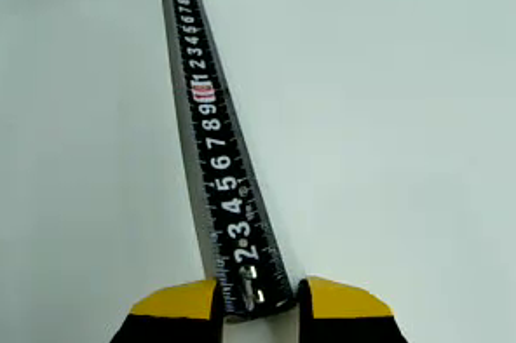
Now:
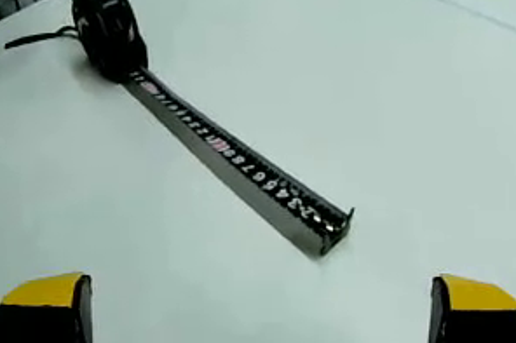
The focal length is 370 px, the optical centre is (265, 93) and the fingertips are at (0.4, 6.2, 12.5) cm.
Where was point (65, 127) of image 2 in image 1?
[76, 8]
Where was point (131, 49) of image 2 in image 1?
out of view
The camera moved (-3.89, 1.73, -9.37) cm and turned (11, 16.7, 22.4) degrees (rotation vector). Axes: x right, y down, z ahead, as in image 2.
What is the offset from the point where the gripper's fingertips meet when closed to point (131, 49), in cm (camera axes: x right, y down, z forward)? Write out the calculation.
Same point in image 1: out of view, so can't triangulate
Estimated depth ≈ 32.8 cm
Right of the camera ≈ -12.5 cm
Down from the camera ≈ -4.1 cm
Offset = (right, down, depth) − fingertips = (-12.5, -4.1, 32.8) − (0.4, 6.2, 12.5) = (-12.9, -10.3, 20.3) cm
If I closed now, would that point be between the fingertips? no
